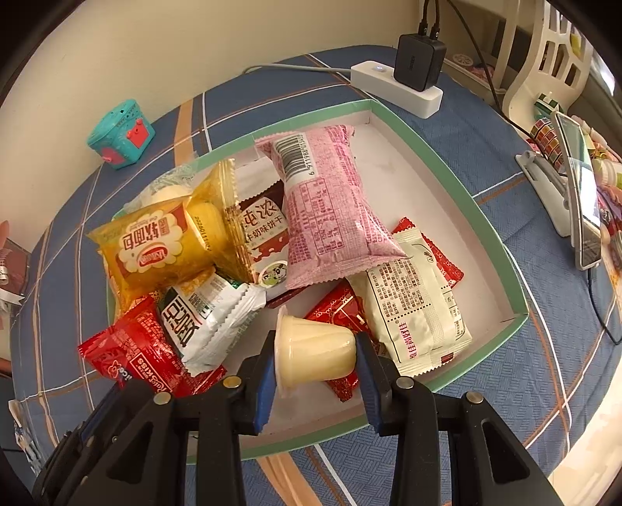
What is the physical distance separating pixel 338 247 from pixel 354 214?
17mm

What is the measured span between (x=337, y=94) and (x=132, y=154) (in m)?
0.29

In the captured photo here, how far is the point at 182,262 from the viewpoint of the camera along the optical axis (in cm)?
11.2

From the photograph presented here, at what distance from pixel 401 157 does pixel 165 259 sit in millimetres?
200

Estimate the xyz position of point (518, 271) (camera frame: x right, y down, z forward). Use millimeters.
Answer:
(168, -2, 144)

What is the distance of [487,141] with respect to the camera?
0.628 feet

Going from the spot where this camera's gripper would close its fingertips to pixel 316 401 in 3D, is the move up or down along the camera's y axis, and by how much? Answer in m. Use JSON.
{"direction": "down", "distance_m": 0.043}

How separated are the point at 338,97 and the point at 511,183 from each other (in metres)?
0.22

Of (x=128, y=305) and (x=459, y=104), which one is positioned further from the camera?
(x=459, y=104)

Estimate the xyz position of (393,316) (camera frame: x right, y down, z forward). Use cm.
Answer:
(4.1, 2.2, 11.7)

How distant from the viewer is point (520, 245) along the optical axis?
5.94 inches

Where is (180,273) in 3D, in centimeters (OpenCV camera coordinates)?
(-7.6, 0.0, 12.0)

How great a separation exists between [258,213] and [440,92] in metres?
0.26

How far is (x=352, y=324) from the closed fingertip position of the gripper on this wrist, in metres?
0.02

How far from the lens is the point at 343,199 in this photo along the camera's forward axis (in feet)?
0.35

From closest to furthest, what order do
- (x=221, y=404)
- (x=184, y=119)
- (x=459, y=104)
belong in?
(x=221, y=404) → (x=459, y=104) → (x=184, y=119)

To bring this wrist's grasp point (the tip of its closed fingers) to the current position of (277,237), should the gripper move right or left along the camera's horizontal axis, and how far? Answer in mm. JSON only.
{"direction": "left", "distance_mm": 24}

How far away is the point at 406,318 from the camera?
11.6 cm

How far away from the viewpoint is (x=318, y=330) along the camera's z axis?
0.363 ft

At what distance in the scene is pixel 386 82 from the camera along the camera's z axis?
0.20 m

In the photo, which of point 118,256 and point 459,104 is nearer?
point 118,256

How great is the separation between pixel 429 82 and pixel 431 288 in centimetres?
23.1

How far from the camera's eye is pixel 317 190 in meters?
0.11

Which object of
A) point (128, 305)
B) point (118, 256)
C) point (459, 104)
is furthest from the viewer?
point (459, 104)

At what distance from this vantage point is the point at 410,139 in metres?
0.17

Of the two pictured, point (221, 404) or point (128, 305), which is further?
point (128, 305)

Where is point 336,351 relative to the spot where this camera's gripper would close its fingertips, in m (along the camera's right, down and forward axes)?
(0.009, -0.001, -0.023)
